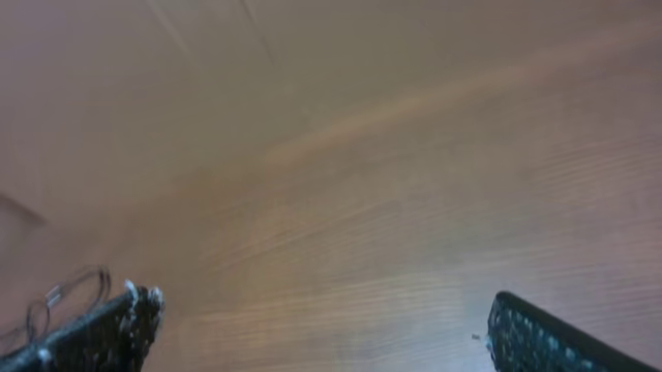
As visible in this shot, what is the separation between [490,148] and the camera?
493 mm

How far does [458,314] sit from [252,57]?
527 mm

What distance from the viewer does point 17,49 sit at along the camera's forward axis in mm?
597

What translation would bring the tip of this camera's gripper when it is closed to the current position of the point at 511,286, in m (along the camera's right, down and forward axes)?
(0.198, 0.075, 0.264)

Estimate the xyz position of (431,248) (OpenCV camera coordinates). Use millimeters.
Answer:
(132, 81, 425)

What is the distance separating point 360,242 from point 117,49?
0.55m

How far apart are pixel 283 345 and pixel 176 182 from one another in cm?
53.3

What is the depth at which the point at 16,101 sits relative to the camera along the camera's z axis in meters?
0.67

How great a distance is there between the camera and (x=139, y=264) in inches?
25.48

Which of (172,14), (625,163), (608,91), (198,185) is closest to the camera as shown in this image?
(625,163)

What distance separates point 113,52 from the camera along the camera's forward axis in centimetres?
60.1

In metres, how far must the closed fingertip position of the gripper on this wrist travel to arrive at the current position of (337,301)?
0.35

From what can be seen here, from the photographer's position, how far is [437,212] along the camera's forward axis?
457mm

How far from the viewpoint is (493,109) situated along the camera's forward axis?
545 millimetres

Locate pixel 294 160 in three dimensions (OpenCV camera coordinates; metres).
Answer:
(-0.067, -0.047, 0.668)

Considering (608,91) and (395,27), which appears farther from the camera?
(395,27)

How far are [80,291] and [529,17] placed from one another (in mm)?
977

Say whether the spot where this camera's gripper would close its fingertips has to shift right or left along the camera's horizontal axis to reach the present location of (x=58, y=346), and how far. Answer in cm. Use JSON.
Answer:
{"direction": "left", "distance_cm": 5.1}

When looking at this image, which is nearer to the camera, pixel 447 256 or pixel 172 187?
pixel 447 256

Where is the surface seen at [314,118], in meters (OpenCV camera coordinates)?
(-0.027, -0.138, 0.699)

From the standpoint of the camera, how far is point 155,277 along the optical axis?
601 mm

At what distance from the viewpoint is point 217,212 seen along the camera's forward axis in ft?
2.15

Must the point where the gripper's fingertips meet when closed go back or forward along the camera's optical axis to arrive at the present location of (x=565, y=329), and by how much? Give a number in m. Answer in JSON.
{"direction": "back", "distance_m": 0.025}

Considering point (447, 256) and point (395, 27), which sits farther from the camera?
point (395, 27)

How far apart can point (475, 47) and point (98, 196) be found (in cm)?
94.0

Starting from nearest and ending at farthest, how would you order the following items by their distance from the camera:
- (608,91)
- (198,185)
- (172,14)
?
(608,91) → (172,14) → (198,185)

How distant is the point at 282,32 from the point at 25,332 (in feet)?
2.46
